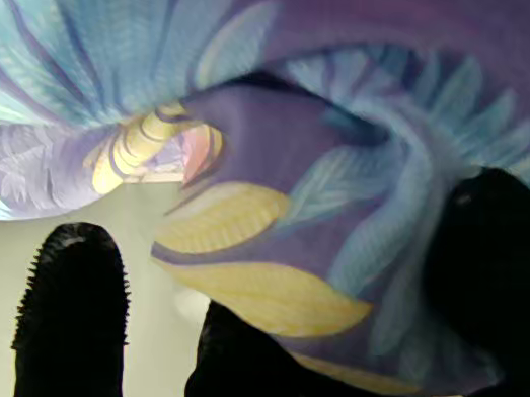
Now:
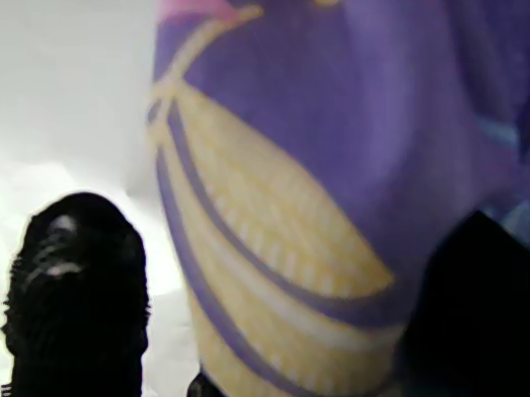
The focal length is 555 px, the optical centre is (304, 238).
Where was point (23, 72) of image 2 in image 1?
out of view
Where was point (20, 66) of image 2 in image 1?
out of view
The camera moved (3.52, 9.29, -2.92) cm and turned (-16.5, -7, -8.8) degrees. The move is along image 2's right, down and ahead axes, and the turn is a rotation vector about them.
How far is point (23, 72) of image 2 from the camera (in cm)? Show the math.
In image 1: out of view, so can't triangulate
Estimated depth ~ 53.0 cm
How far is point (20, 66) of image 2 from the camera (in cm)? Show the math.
In image 1: out of view, so can't triangulate
Estimated depth ~ 52.8 cm
